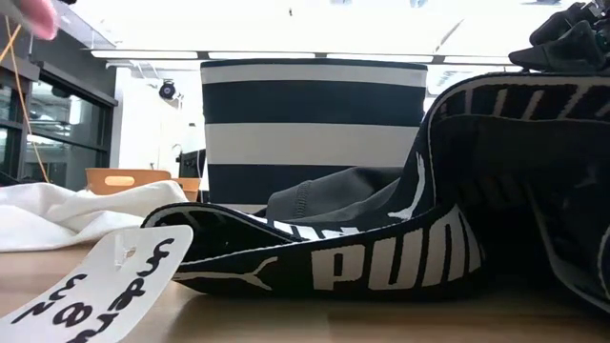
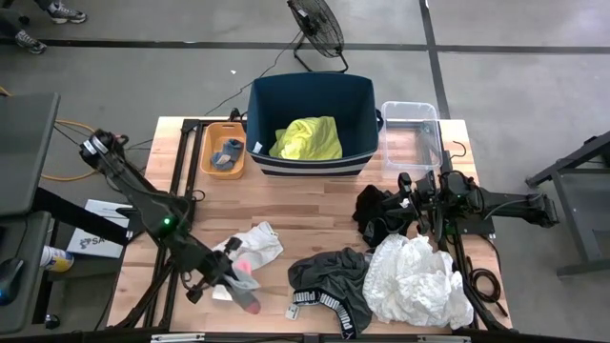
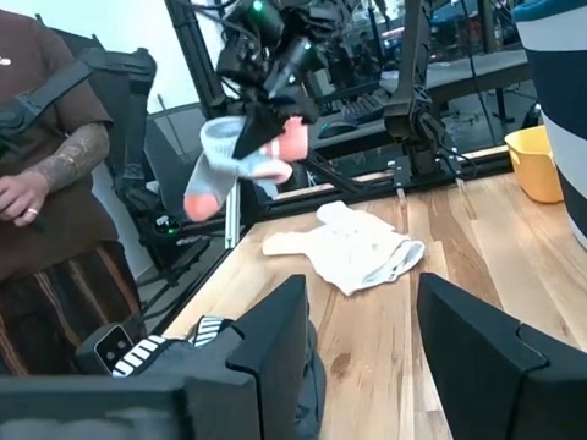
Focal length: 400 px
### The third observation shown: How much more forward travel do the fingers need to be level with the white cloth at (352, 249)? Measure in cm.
38.2

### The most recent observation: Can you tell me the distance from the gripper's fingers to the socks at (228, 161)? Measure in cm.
42.5

